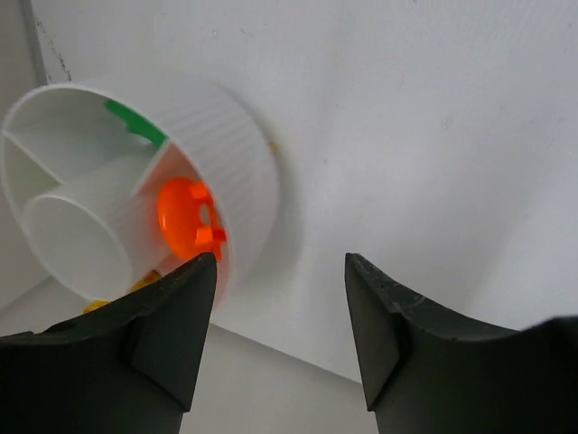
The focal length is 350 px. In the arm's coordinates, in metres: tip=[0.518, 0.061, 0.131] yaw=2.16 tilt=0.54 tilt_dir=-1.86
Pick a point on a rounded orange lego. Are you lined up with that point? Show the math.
Rounded orange lego: at (193, 232)
Where the gripper would land: (339, 177)
Offset right in the image ≈ -0.076 m
Offset up in the image ≈ -0.024 m
Image right, in the arm's axes = (cos(yaw), sin(yaw)) = (cos(2.16), sin(2.16)) = (-0.556, 0.831)
Image up, in the arm's axes = (-sin(yaw), cos(yaw)) = (-0.831, -0.556)
Move = offset right × image right + offset up × image up = -0.076 × (-0.556, 0.831) + (-0.024) × (-0.831, -0.556) = (0.062, -0.050) m
Goal = tip + move = (0.518, 0.061) + (0.062, -0.050) = (0.580, 0.011) m
Distance to move = √(0.062² + (-0.050)²) = 0.080 m
Lined up (within 0.02 m)? 0.080 ≥ 0.02, so no
